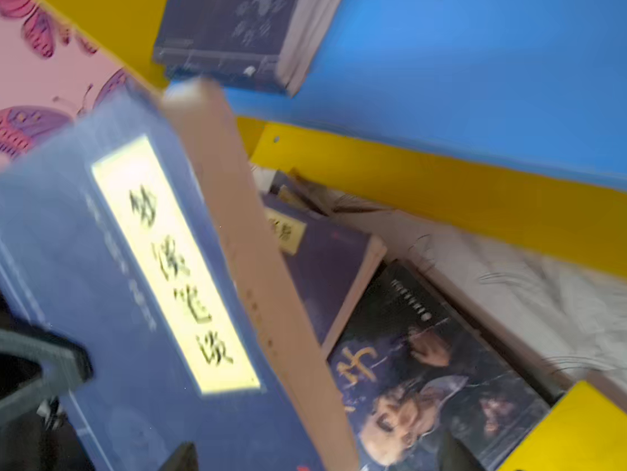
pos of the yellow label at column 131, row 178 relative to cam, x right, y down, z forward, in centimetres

(-6.3, -2.2, 12.8)

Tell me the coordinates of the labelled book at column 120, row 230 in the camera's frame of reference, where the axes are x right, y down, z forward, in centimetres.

(-7.2, -0.6, 13.8)

